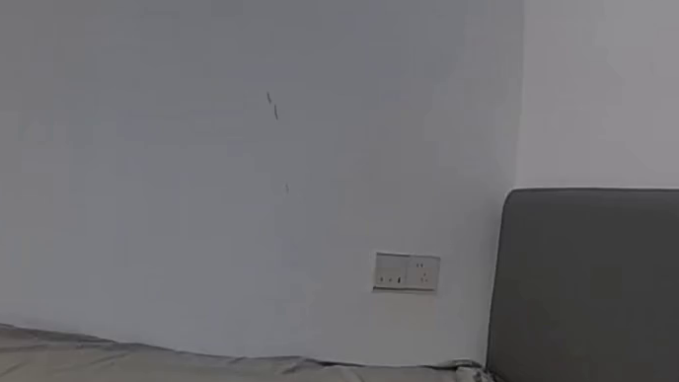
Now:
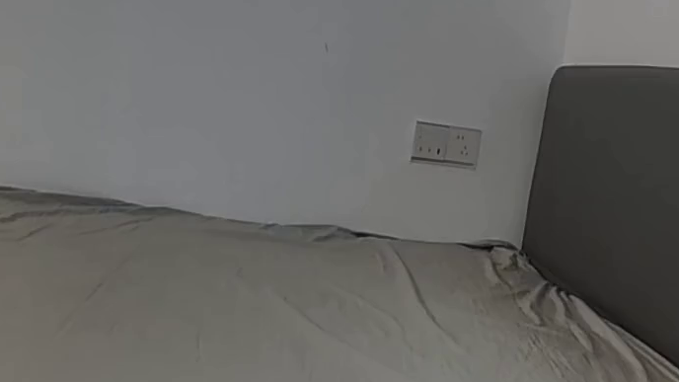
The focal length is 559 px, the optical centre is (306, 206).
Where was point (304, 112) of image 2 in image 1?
[268, 249]
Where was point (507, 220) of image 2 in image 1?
[470, 341]
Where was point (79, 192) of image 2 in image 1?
[54, 328]
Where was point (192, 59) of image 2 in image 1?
[160, 201]
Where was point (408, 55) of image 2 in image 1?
[365, 190]
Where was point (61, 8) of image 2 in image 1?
[35, 150]
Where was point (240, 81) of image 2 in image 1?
[206, 221]
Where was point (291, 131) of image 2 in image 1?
[256, 268]
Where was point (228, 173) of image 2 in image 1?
[197, 309]
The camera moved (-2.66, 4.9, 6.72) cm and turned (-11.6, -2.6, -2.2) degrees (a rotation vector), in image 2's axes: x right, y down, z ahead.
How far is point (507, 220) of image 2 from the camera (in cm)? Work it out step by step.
Same point in image 1: (470, 341)
Lens distortion: too large to triangulate
Estimated depth ≈ 144.9 cm
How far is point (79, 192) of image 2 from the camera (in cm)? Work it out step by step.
Same point in image 1: (54, 328)
Lens distortion: too large to triangulate
Estimated depth ≈ 134.2 cm
